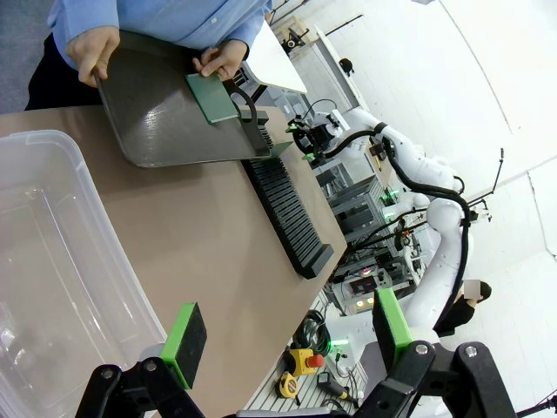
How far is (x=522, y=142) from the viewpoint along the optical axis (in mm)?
3194

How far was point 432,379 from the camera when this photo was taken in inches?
3.73

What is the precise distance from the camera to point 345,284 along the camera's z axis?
2.94 metres

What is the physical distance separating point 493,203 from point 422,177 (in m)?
3.77

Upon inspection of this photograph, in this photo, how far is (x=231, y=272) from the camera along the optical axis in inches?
24.09

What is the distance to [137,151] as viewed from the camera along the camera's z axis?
44.0 centimetres

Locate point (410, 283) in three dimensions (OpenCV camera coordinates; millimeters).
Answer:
(1195, 633, 2651)

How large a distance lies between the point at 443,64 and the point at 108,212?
13.892ft

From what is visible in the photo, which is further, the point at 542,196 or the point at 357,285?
the point at 542,196

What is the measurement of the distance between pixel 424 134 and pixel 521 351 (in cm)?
300.8

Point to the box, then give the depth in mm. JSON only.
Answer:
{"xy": [52, 261], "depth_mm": 328}

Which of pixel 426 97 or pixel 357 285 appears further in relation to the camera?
pixel 426 97

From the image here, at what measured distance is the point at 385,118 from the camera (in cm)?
391.7

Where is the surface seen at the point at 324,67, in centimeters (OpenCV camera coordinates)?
(57.3, -184.0, 366.0)

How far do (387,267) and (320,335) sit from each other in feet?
6.20

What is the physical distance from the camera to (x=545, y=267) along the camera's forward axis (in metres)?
3.21

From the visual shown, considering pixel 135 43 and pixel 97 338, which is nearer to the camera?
pixel 97 338

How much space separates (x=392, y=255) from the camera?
2599mm
